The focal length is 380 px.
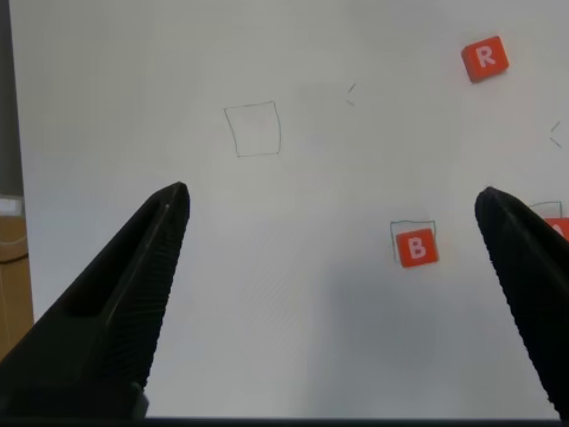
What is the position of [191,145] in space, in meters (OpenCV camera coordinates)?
(-0.089, -0.065, 0.371)

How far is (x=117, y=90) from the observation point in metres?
0.381

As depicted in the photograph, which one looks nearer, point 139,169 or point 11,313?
point 139,169

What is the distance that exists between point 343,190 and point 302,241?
2.36 inches

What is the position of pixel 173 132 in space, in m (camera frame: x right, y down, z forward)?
(-0.106, -0.078, 0.373)

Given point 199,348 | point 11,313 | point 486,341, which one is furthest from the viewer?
point 11,313

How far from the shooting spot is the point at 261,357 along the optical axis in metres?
0.358

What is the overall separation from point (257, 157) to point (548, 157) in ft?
0.855

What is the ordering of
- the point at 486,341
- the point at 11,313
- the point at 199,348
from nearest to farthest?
the point at 486,341 → the point at 199,348 → the point at 11,313

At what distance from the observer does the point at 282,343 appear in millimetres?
356

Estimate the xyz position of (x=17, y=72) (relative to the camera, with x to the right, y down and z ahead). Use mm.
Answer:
(-270, -142, 395)

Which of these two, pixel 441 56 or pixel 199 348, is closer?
pixel 441 56

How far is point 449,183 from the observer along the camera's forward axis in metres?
0.338

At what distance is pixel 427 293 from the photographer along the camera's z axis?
340 millimetres

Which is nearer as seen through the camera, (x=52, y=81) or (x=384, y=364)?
(x=384, y=364)

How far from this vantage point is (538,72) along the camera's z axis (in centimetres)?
32.9

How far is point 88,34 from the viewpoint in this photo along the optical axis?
15.19 inches

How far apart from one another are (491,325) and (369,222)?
141 mm

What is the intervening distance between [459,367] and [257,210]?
23.0cm

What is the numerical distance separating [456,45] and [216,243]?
287 millimetres

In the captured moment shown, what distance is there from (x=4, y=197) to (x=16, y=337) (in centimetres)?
97.4

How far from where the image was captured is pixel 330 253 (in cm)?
35.2

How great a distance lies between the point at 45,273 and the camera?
38.6 centimetres
